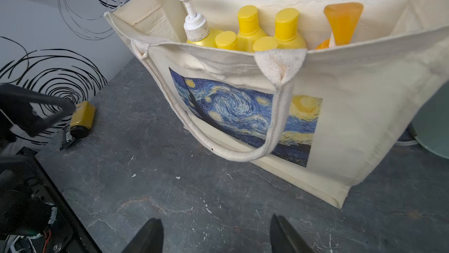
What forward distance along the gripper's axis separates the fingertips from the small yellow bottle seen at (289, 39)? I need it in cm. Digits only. 19.3
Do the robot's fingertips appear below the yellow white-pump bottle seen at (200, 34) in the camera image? yes
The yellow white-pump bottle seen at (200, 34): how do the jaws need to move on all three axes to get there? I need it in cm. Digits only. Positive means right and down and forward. [-2.5, -6.8, +23.1]
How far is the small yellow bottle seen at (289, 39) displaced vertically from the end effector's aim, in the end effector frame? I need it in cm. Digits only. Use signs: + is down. -6.5
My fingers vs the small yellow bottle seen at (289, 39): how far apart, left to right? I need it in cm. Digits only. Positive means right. +9.1
